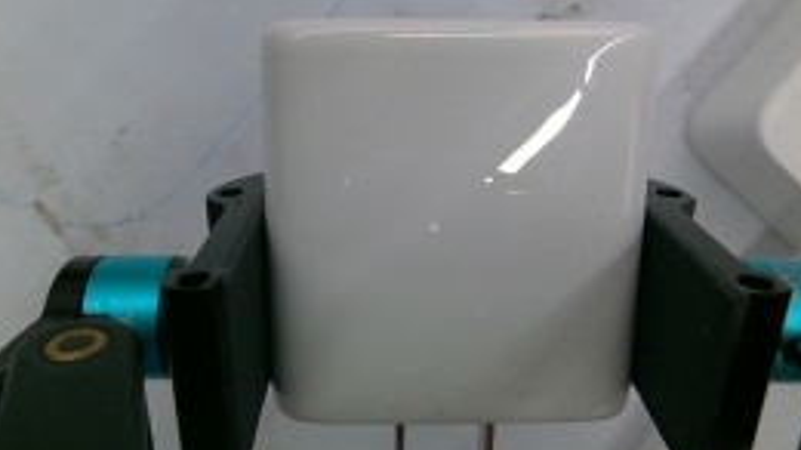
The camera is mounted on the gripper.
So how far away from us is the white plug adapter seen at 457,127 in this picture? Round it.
about 8 cm
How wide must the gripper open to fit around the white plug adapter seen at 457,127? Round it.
about 5 cm
